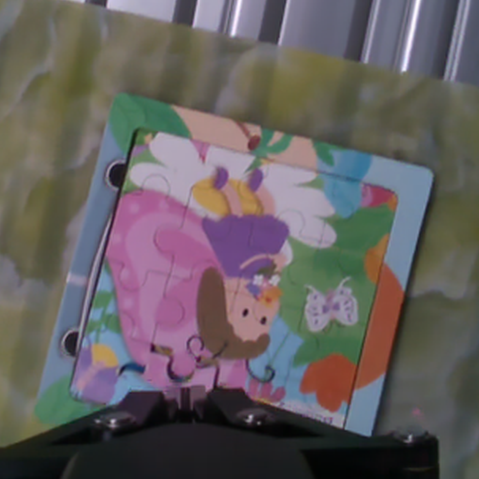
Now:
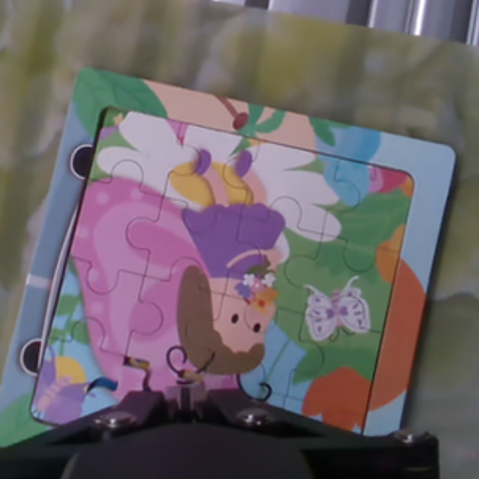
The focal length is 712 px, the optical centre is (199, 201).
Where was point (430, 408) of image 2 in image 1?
[405, 387]
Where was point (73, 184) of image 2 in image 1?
[108, 195]
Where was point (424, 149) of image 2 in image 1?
[407, 170]
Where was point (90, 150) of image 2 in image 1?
[124, 166]
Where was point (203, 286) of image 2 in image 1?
[219, 285]
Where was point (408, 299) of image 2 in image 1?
[389, 297]
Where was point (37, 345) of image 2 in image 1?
[75, 334]
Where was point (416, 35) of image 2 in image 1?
[403, 71]
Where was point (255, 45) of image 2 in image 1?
[267, 75]
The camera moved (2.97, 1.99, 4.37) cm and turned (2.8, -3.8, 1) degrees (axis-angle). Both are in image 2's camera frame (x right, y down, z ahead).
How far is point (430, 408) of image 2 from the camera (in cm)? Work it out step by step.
In image 1: (405, 387)
Lens distortion: small
Without the rotation = (405, 387) rotated by (-2.8, 3.8, -1) degrees = (464, 425)
Disparity in x = 464 - 430 = 34 px
Pixels from centre = 464 - 199 = 265 px
Depth = (focal length × move right - pixels from centre × move ahead) / disparity = (712 × 2.97 - 265 × 4.37) / 34 = (2114.64 - 1158.05) / 34 = 956.59 / 34 = 28.1 cm
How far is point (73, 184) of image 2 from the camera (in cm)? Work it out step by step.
In image 1: (108, 195)
Lens distortion: small
Without the rotation = (108, 195) rotated by (-2.8, 3.8, -1) degrees = (156, 231)
Disparity in x = 156 - 73 = 83 px
Pixels from centre = 156 - 199 = -43 px
Depth = (focal length × move right - pixels from centre × move ahead) / disparity = (712 × 2.97 - (-43) × 4.37) / 83 = (2114.64 - (-187.91)) / 83 = 2302.55 / 83 = 27.7 cm
